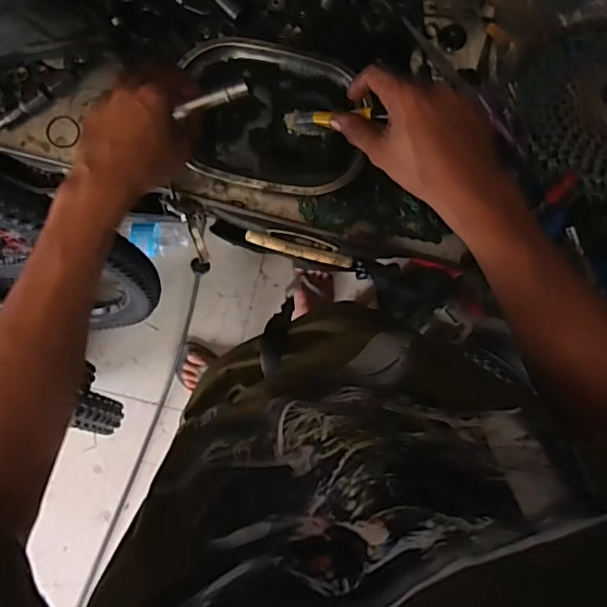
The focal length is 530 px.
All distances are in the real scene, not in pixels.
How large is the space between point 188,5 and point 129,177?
0.271m

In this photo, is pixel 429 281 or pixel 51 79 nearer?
pixel 51 79

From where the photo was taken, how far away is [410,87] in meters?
0.374

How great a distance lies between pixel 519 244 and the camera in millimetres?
383

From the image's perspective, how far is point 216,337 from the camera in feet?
4.759

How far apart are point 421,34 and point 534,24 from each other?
0.412 feet

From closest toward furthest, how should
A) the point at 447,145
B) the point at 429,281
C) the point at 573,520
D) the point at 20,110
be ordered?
the point at 573,520
the point at 447,145
the point at 20,110
the point at 429,281

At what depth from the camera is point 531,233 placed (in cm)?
38.3

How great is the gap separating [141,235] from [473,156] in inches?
42.26

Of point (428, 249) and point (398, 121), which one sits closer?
point (398, 121)

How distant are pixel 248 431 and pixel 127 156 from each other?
8.70 inches

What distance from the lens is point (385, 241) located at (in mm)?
586

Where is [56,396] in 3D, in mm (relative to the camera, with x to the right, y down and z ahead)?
(-175, 61, 389)

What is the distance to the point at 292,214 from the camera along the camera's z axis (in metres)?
0.572

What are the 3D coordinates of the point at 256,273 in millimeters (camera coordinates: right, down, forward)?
(-126, -89, 1415)

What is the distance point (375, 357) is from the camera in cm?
45.8

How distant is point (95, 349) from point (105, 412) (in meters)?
0.425

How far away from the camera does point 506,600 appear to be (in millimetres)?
220

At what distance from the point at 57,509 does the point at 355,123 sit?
132.1 centimetres

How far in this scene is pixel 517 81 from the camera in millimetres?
568

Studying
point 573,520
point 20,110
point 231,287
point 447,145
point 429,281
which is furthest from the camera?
point 231,287

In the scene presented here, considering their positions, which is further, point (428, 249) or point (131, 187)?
point (428, 249)

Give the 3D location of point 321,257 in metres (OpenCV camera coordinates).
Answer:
(0.022, -0.064, 0.678)
